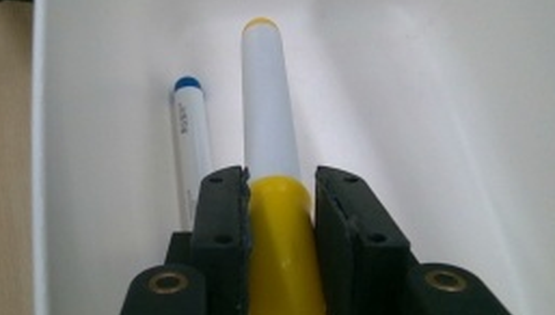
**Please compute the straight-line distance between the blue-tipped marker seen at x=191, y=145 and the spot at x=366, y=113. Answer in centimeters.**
approx 9.7 centimeters

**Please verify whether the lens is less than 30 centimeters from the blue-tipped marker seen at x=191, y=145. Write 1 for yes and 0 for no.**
1

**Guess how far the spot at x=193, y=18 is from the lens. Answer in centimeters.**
The spot at x=193, y=18 sits about 25.8 centimeters away.

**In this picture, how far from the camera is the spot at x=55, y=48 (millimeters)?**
Roughly 98 millimeters from the viewpoint.

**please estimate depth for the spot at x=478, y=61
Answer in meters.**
It's about 0.252 meters away.

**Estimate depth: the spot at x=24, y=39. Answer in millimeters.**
That's 265 millimeters.

